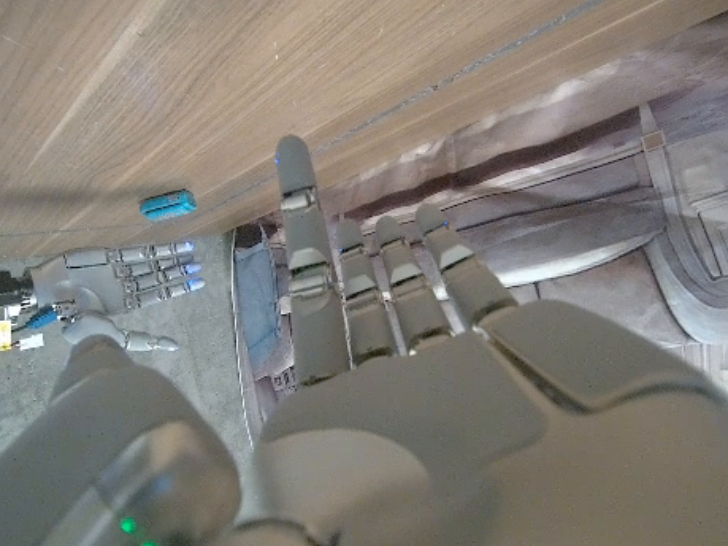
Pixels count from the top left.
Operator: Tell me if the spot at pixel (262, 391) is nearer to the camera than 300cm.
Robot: yep
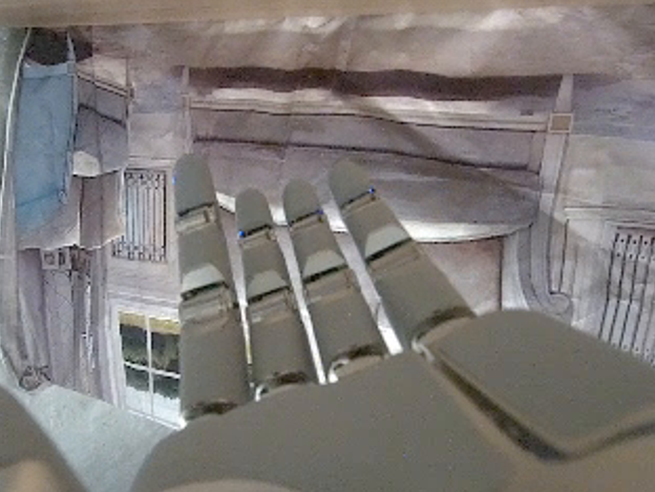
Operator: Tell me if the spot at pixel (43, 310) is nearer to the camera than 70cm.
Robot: nope
